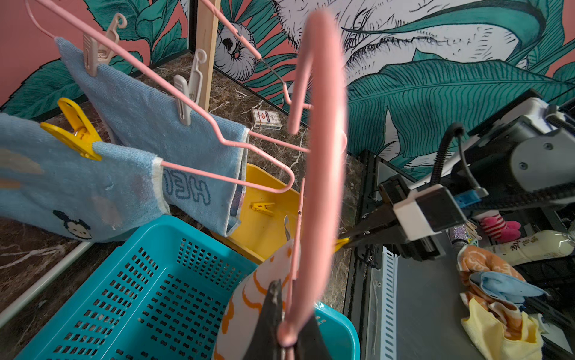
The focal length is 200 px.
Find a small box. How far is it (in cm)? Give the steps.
Position in the image: (266, 119)
Endpoints: (253, 118), (279, 120)
Size in pixels = sqrt((279 - 253)**2 + (120 - 118)**2) = 26 px
Physical size ~ 8.3 cm
Depth = focal length * physical size / size in pixels = 200 * 8.3 / 26 = 63.8 cm
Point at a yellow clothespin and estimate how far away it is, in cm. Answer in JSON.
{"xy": [81, 140], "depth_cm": 15.7}
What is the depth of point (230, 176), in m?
0.260
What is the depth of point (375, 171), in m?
0.704
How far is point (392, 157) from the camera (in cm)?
74.5
